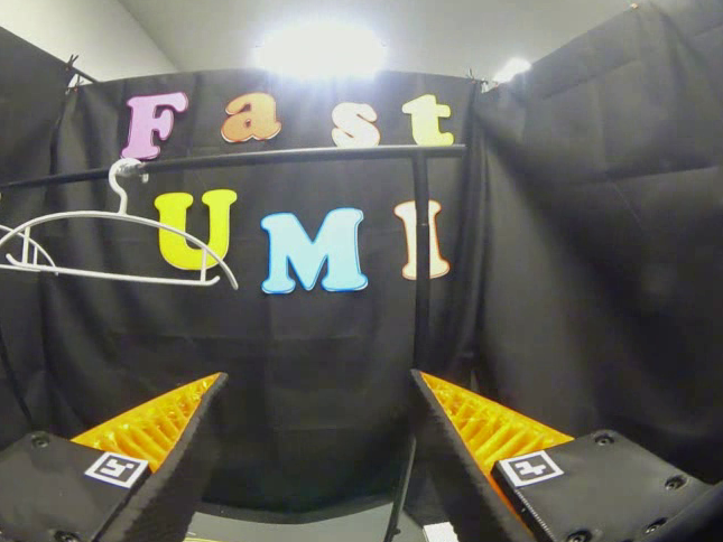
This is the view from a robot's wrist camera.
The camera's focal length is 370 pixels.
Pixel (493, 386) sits 104.5cm from the camera.
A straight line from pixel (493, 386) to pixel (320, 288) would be 67.6cm long.
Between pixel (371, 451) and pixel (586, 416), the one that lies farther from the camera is pixel (371, 451).
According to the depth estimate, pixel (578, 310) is 82.8cm from the camera.
